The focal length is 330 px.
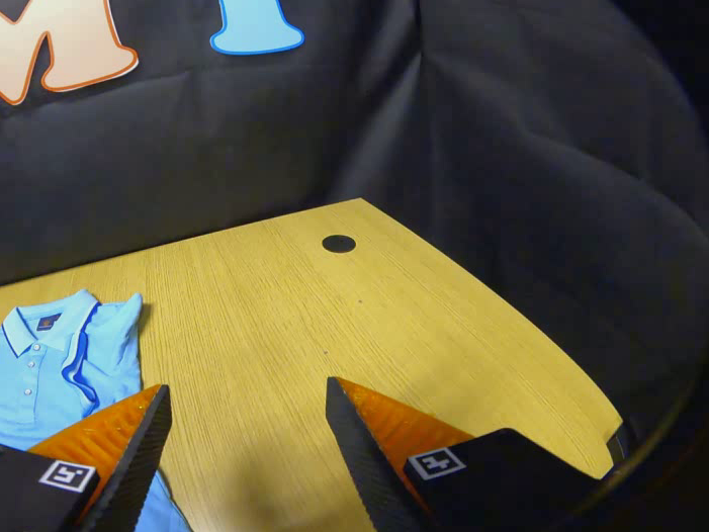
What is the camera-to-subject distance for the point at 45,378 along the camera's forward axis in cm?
22.5

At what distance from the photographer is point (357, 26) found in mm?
495

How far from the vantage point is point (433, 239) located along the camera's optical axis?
2.887ft

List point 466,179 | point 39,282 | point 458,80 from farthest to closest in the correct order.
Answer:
point 466,179 → point 458,80 → point 39,282

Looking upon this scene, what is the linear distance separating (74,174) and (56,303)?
9.29 inches

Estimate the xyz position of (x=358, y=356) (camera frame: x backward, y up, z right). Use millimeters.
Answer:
(-342, -110, 9)

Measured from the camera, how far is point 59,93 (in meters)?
0.253

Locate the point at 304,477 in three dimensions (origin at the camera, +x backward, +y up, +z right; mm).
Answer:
(-221, -203, -22)

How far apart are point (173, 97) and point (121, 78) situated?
0.303ft

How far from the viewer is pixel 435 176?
0.778 meters

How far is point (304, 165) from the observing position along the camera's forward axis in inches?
23.09

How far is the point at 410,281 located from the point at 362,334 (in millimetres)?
127

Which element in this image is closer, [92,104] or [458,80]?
[92,104]

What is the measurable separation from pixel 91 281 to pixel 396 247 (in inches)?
19.99

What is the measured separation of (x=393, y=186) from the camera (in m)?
0.757

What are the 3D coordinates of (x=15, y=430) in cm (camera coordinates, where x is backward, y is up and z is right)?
(-15.5, -22.1, -32.7)

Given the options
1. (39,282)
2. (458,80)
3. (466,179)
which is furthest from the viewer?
(466,179)

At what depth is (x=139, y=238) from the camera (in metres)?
0.464

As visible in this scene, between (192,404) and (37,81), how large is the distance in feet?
1.791

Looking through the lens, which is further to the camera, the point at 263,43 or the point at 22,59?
the point at 263,43

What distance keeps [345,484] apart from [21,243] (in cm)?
61.4

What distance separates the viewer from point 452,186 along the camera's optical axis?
0.754m

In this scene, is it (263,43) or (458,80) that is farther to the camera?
(458,80)
